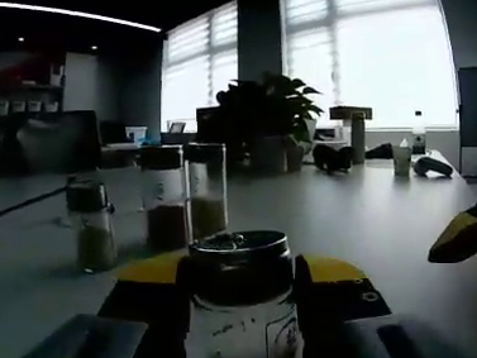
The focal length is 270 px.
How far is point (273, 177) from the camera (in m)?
0.810
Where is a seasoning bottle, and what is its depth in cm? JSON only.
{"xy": [165, 192], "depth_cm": 29.0}
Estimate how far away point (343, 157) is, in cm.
84.1
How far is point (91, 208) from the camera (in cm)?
21.5
